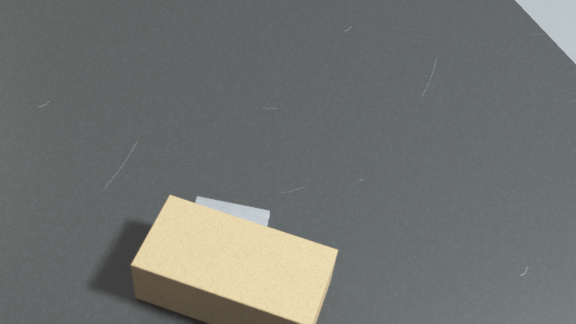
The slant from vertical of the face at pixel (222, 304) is 0 deg.
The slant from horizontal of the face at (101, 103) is 0 deg.
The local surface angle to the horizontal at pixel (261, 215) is 0 deg.
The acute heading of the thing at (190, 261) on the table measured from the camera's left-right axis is 19 deg.
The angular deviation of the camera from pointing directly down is 39 deg.
